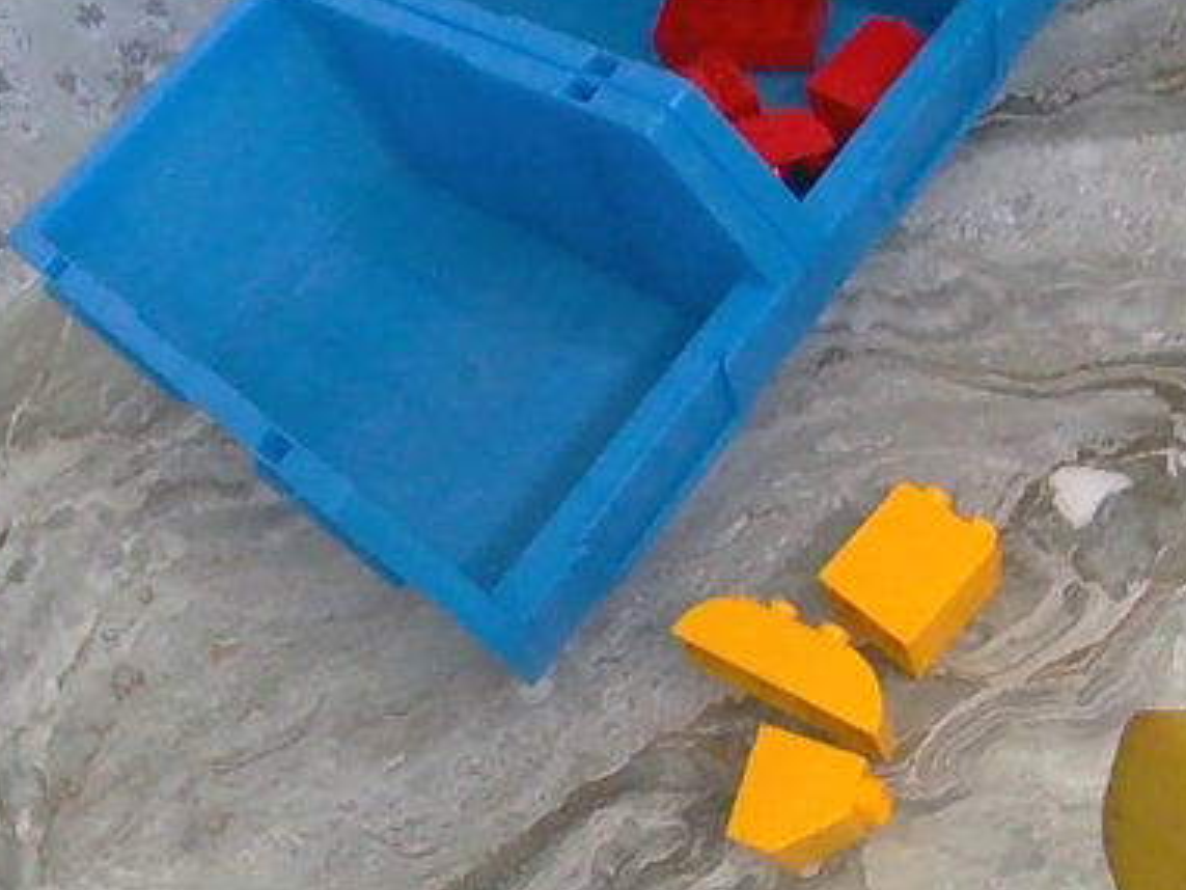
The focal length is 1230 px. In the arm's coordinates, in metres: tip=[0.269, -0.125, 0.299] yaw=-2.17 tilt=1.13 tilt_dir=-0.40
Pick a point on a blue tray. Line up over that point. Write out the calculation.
Blue tray: pixel (418, 225)
Going straight down, the gripper lands: below the image
Error right in the image ≈ -0.142 m
Error up in the image ≈ 0.323 m
Image right, in the arm's axes = (cos(yaw), sin(yaw)) = (cos(-2.17), sin(-2.17)) = (-0.564, -0.826)
Image up, in the arm's axes = (-sin(yaw), cos(yaw)) = (0.826, -0.564)
Move = error right * image right + error up * image up = -0.142 * (-0.564, -0.826) + 0.323 * (0.826, -0.564) = (0.347, -0.065) m
Target = tip + move = (0.269, -0.125) + (0.347, -0.065) = (0.616, -0.190) m
Length of the move = sqrt(0.347^2 + (-0.065)^2) = 0.353 m
Lined up to begin with (within 0.02 m)? 0.353 >= 0.02, so no
